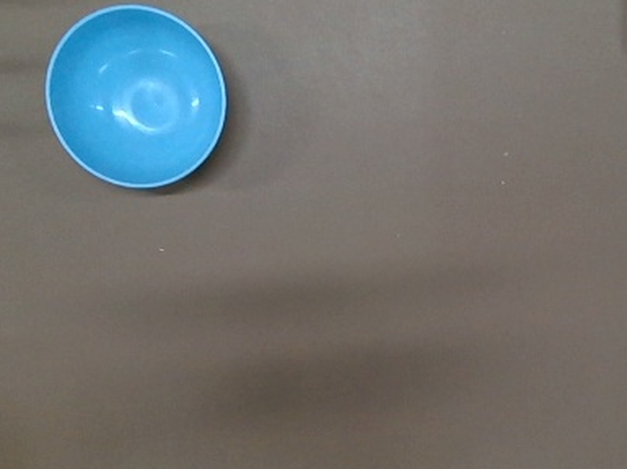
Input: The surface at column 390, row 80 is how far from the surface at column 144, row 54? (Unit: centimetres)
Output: 20.2 cm
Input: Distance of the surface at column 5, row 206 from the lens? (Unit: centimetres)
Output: 55.7 cm
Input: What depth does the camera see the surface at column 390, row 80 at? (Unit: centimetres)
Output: 53.6 cm
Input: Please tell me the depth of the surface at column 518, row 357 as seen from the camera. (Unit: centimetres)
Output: 56.7 cm
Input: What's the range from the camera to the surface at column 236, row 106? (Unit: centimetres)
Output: 54.1 cm
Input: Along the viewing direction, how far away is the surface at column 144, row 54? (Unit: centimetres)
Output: 52.3 cm
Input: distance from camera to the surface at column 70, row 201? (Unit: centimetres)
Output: 55.5 cm
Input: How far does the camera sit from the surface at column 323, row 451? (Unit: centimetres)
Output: 58.3 cm
